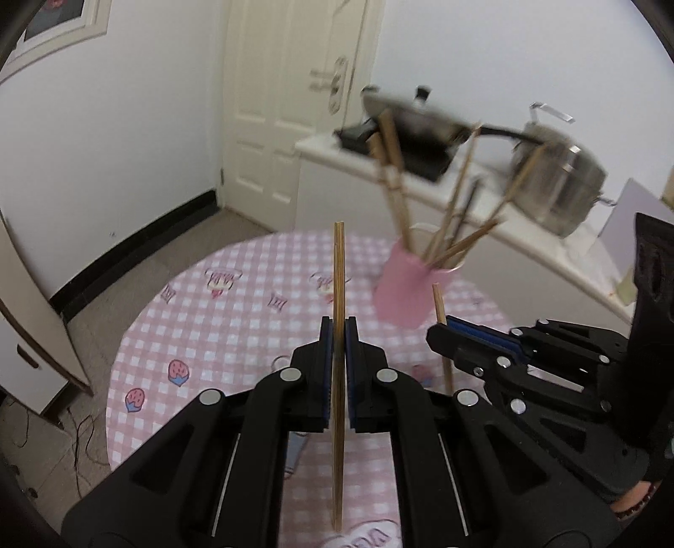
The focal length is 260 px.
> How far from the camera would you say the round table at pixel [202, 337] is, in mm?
The camera is 261mm from the round table at pixel [202, 337].
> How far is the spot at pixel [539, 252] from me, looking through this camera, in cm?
Roughly 41.9cm.
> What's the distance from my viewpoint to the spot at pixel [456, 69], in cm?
Maybe 64.6cm.
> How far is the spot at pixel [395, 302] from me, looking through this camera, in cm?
Roughly 30.0cm from the viewpoint.
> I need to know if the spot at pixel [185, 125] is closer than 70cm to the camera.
No.
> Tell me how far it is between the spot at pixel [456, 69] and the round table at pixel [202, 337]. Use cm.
100.3cm or so.
